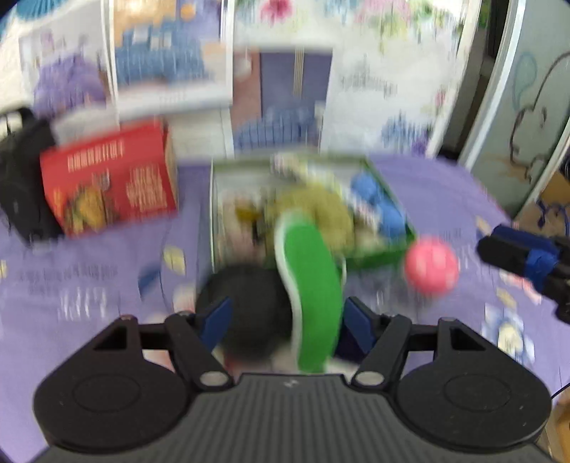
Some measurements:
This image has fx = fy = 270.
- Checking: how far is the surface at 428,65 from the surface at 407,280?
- 46.7 cm.
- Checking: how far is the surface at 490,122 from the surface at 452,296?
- 56.2 cm.
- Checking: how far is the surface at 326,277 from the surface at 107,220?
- 38.0 cm.
